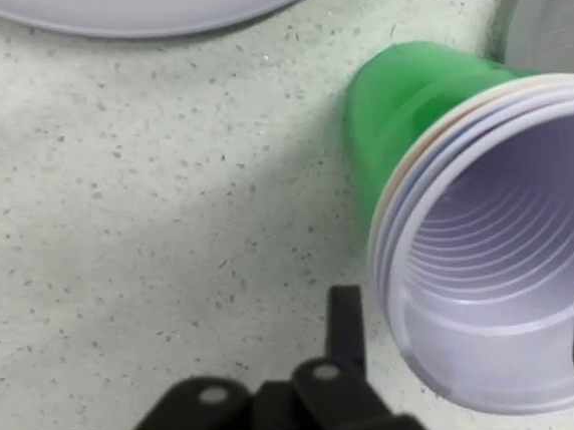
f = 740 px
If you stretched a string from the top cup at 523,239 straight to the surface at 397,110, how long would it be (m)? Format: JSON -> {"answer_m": 0.067}
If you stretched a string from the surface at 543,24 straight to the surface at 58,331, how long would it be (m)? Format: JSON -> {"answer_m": 0.246}
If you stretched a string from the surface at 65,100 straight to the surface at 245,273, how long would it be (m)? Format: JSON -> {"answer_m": 0.105}
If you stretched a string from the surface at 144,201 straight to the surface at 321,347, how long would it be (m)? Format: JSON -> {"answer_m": 0.114}
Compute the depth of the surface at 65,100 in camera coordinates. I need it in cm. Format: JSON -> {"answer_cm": 28.9}
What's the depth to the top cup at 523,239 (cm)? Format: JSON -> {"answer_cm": 24.9}
